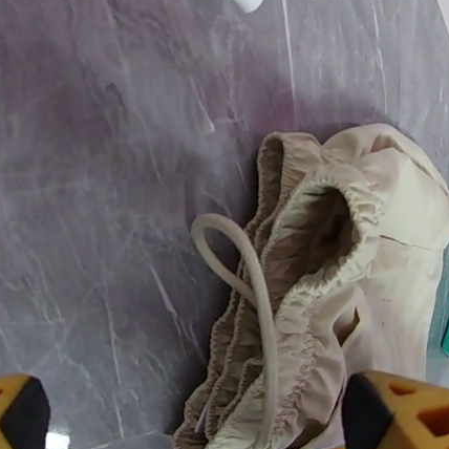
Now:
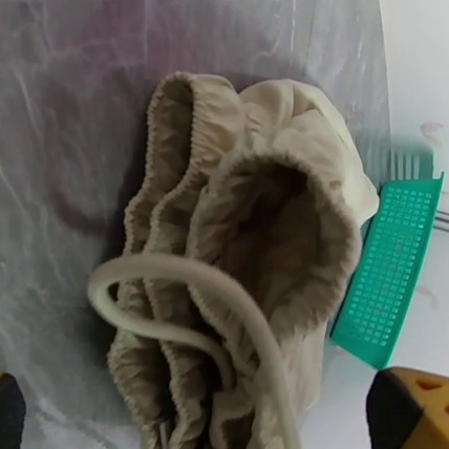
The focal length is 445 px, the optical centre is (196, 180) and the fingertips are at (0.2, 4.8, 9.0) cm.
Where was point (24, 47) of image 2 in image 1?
[238, 147]
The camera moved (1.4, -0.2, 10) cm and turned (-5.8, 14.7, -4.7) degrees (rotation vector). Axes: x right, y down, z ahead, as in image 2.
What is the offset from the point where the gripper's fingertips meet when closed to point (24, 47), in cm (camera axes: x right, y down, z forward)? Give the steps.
Match in image 1: (238, 147)
Lens distortion: too large to triangulate
Estimated depth ≈ 10.6 cm
Right of the camera ≈ -4.5 cm
Down from the camera ≈ -3.5 cm
From the fingertips = (right, down, depth) - fingertips = (-4.5, -3.5, 10.6) - (0.2, 4.8, 9.0) = (-4.7, -8.3, 1.6) cm
Between the fingers? no
